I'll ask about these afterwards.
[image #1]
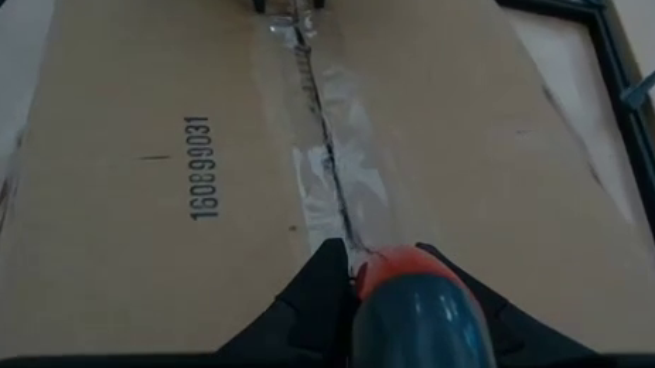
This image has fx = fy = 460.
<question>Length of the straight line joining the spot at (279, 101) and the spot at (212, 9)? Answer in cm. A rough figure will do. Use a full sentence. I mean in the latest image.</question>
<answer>The spot at (279, 101) and the spot at (212, 9) are 11 cm apart.</answer>
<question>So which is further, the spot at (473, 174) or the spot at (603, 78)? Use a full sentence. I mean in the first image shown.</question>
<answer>Of the spot at (473, 174) and the spot at (603, 78), the more remote from the camera is the spot at (603, 78).</answer>
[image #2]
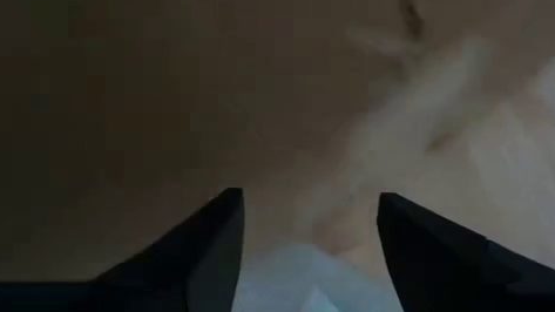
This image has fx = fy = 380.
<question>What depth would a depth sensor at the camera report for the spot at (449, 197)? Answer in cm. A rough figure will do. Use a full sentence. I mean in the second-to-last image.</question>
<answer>The estimated depth of the spot at (449, 197) from the camera is 25 cm.</answer>
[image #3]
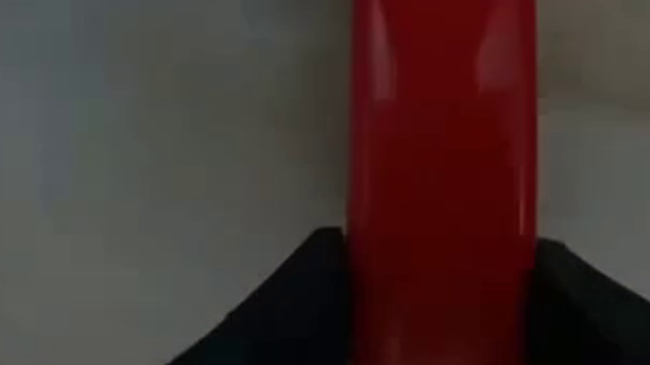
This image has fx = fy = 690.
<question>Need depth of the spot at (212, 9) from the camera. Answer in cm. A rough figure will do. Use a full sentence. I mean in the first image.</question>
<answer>Seen from the camera, the spot at (212, 9) lies at a depth of 33 cm.</answer>
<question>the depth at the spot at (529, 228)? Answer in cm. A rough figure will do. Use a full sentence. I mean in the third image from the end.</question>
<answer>The distance between the lens and the spot at (529, 228) is 25 cm.</answer>
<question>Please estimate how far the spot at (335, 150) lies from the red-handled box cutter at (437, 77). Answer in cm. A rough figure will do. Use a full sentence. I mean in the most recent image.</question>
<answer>The direct distance between the spot at (335, 150) and the red-handled box cutter at (437, 77) works out to 4 cm.</answer>
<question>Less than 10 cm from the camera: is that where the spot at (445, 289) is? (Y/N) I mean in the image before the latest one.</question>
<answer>Y.</answer>
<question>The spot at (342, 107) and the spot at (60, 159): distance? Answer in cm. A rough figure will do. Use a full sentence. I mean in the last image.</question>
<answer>Going straight from the spot at (342, 107) to the spot at (60, 159) covers 5 cm.</answer>
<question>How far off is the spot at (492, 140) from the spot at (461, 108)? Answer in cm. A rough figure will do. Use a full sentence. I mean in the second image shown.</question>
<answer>The segment joining the spot at (461, 108) and the spot at (492, 140) has a length of 3 cm.</answer>
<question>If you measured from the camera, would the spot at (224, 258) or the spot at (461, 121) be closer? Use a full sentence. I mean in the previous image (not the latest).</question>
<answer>Of the spot at (224, 258) and the spot at (461, 121), the one in front from the camera's view is the spot at (224, 258).</answer>
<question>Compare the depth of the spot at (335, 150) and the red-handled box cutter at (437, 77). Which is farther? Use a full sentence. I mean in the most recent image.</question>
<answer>Depth comparison of the spot at (335, 150) and the red-handled box cutter at (437, 77): the farther is the spot at (335, 150).</answer>
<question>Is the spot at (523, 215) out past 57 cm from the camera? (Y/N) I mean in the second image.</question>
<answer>N.</answer>
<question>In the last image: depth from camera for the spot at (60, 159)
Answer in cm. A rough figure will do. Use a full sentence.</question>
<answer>The z-distance from the camera to the spot at (60, 159) is 13 cm.</answer>
